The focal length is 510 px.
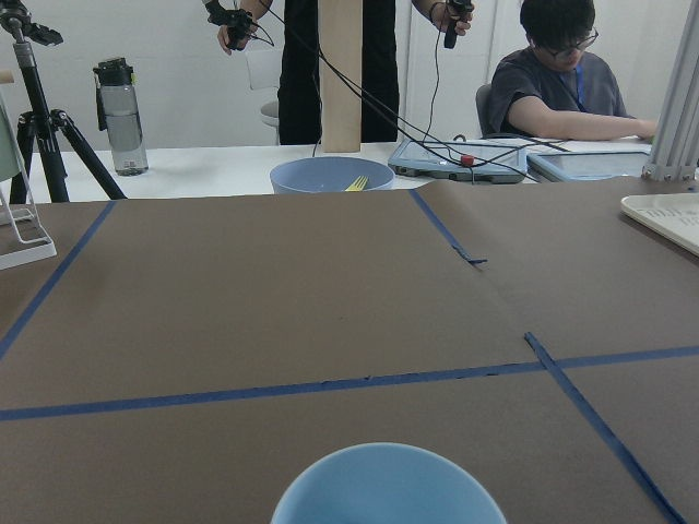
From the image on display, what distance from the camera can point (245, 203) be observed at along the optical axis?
0.662m

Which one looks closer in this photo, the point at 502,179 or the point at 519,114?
the point at 502,179

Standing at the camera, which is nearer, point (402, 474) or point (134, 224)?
point (402, 474)

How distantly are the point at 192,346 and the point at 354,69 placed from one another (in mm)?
967

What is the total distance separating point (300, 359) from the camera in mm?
375

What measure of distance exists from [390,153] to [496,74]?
0.595 metres

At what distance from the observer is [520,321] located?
42.3 centimetres

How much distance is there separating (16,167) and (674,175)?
85.0 centimetres

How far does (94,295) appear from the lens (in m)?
0.453

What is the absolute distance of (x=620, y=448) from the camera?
30.3 centimetres

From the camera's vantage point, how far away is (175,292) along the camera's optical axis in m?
0.460

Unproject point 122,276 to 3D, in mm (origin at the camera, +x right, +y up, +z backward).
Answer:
(-216, -11, -484)

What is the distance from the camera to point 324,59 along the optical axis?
1.164 m

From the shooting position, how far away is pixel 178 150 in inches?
50.44

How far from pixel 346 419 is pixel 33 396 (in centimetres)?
21.0

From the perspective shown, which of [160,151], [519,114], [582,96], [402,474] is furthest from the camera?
[582,96]

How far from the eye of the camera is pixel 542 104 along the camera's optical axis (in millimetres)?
1476

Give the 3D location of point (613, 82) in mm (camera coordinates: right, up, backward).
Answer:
(859, 597, -1653)

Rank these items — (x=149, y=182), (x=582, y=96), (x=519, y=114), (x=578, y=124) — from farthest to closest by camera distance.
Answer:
(x=582, y=96), (x=519, y=114), (x=578, y=124), (x=149, y=182)

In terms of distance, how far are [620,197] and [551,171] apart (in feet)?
1.253

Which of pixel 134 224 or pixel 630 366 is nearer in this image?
pixel 630 366

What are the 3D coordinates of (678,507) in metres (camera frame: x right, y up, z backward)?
(0.174, -0.129, -0.267)

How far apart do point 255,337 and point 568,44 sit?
1479 mm
